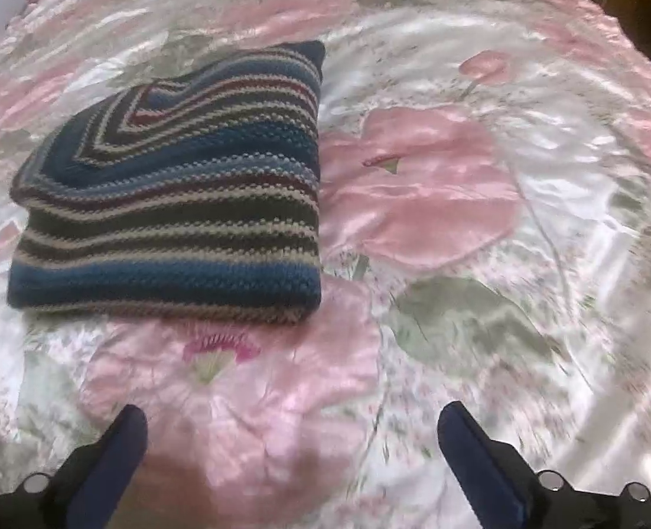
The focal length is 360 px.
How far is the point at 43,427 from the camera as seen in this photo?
19.9cm

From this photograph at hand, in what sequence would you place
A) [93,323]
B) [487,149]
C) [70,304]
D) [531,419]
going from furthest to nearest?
[487,149] > [93,323] > [70,304] > [531,419]

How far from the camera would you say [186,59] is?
16.54 inches

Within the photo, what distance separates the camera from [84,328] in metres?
0.242

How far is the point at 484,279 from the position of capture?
232mm

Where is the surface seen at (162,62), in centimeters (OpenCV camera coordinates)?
(-22.3, -29.8, 42.4)

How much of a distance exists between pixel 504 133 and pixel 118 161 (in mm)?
345

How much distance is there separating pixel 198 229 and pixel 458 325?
18.0 cm

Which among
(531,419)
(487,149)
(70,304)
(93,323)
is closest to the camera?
(531,419)

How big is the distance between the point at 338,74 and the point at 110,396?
384mm

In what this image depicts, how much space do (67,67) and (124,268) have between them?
53.6 centimetres

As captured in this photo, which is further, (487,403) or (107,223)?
(107,223)

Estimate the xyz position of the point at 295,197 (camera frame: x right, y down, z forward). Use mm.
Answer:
(-18, -43, 228)

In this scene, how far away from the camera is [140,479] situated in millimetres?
185

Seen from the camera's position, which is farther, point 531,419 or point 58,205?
point 58,205

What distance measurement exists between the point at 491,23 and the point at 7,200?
695 millimetres

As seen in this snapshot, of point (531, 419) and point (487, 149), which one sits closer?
point (531, 419)

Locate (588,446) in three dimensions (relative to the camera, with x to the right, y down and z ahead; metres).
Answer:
(0.180, 0.113, 0.172)

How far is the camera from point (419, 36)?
1.280ft

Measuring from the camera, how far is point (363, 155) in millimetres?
298

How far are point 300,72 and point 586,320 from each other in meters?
0.299

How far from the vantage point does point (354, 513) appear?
6.86 inches

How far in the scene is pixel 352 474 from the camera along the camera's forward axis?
0.607 feet
